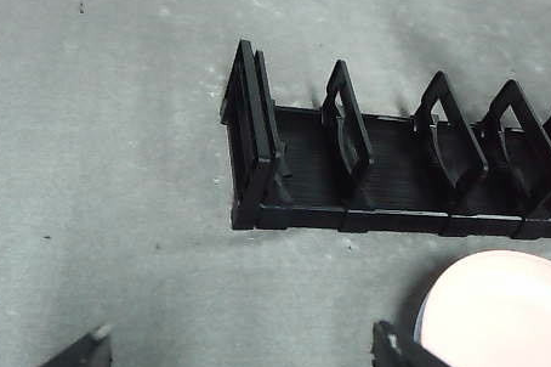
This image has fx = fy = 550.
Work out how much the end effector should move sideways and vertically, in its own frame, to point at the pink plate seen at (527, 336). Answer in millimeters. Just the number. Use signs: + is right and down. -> [202, 153]
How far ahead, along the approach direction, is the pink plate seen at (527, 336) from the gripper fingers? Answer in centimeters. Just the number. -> 23.4
